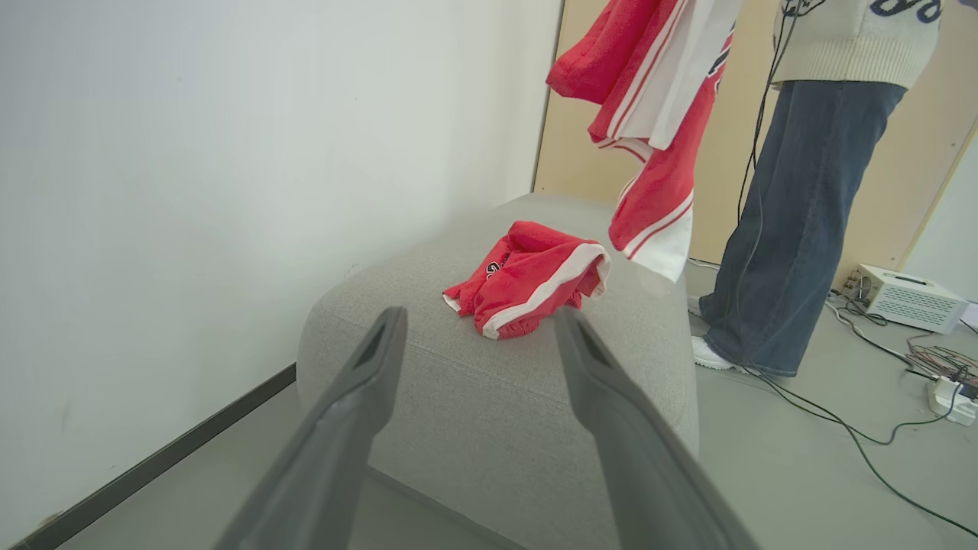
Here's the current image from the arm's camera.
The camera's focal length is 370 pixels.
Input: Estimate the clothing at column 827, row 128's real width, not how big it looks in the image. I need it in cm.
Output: Looks like 21.1 cm.
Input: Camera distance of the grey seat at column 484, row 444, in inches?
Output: Around 16.6 in.
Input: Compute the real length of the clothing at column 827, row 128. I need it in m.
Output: Best guess, 0.658 m.
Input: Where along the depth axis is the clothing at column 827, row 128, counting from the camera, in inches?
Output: Estimated at 26.8 in.
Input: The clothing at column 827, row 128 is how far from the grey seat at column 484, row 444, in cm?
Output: Just about 83.7 cm.
